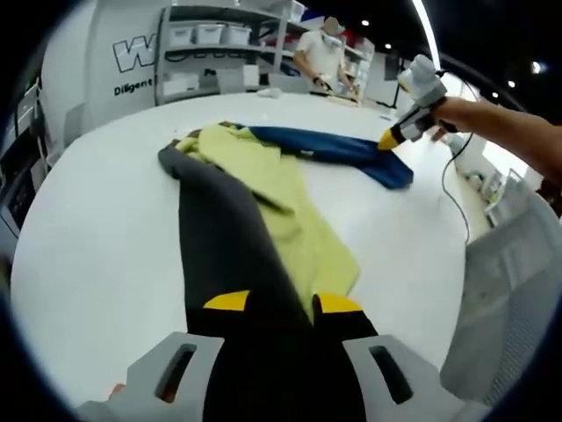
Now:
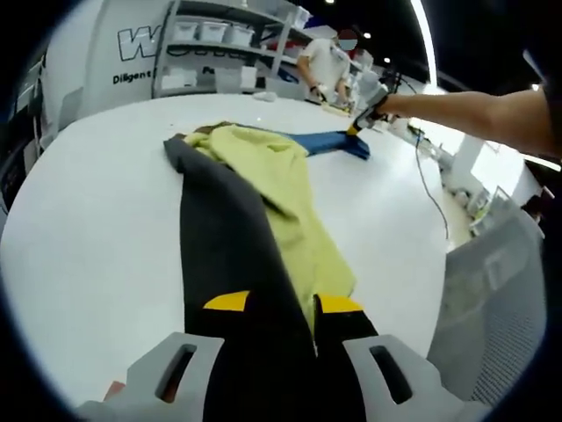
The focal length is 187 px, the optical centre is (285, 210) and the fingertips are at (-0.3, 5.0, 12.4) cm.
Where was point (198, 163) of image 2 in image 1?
[189, 168]
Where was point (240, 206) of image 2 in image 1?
[232, 205]
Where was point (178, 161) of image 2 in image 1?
[172, 168]
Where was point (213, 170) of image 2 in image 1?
[204, 173]
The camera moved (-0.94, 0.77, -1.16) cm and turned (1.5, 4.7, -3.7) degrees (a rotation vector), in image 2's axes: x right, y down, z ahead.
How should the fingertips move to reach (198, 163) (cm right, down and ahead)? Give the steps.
In image 1: (189, 168)
Lens distortion: too large to triangulate
Depth ~ 20.3 cm
Right of the camera ~ -10.5 cm
Down from the camera ~ -5.6 cm
From the fingertips = (right, down, depth) - fingertips = (-10.5, -5.6, 20.3) - (-0.3, 5.0, 12.4) = (-10.2, -10.6, 7.9) cm
Between the fingers? no
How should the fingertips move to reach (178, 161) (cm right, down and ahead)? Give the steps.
In image 1: (172, 168)
Lens distortion: too large to triangulate
Depth ~ 22.0 cm
Right of the camera ~ -14.6 cm
Down from the camera ~ -6.7 cm
From the fingertips = (right, down, depth) - fingertips = (-14.6, -6.7, 22.0) - (-0.3, 5.0, 12.4) = (-14.3, -11.7, 9.6) cm
Between the fingers? no
